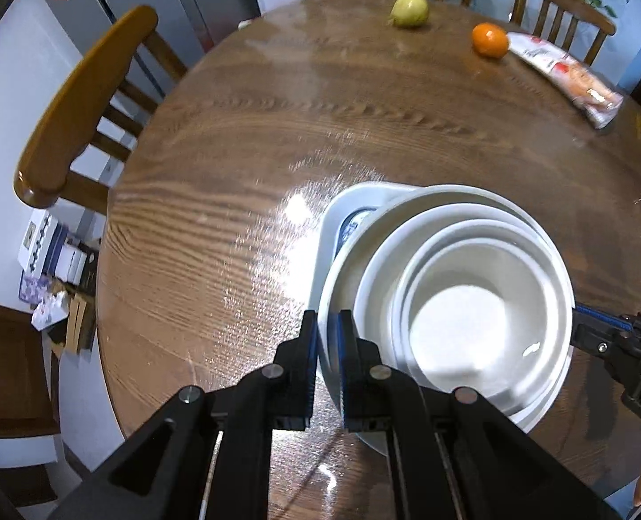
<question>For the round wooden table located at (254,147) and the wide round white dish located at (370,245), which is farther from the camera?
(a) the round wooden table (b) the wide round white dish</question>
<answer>(a)</answer>
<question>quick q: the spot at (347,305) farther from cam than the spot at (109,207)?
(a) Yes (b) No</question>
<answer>(b)</answer>
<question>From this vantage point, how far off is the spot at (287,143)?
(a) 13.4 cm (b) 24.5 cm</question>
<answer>(b)</answer>
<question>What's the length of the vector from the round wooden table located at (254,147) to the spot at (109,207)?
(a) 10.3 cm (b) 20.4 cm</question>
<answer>(b)</answer>
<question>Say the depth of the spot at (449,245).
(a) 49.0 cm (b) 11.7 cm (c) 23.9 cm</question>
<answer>(b)</answer>
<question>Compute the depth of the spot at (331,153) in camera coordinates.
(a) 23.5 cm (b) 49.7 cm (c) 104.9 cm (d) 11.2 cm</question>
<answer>(a)</answer>
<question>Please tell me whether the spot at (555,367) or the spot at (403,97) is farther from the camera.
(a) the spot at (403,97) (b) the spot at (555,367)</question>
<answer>(a)</answer>
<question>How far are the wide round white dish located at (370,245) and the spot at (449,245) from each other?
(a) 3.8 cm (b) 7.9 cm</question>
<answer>(a)</answer>
